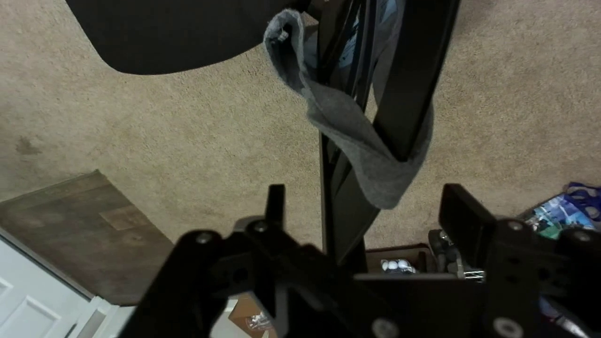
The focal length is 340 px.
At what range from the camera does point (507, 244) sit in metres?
0.10

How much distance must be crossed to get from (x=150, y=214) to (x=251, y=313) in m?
0.74

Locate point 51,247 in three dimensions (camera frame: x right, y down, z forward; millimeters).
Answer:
(-1719, 534, 2361)

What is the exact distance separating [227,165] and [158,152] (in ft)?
1.05

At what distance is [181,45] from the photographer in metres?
0.60

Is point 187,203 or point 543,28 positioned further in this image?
point 187,203

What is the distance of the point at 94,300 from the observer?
2678 millimetres

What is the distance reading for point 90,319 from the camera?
2603 mm

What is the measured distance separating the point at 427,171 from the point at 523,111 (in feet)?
1.16

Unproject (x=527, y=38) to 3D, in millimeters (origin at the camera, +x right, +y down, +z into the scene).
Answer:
(590, -345, 902)

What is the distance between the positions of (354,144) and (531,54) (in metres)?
1.00

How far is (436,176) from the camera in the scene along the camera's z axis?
4.135 ft

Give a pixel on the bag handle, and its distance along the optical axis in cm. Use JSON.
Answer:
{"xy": [347, 124], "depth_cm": 21.6}

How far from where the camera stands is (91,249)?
2.24m

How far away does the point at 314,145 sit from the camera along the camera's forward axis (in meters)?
1.31

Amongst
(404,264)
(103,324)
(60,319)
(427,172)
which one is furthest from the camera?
(103,324)

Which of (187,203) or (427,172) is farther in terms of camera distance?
(187,203)

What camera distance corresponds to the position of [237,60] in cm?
114.4
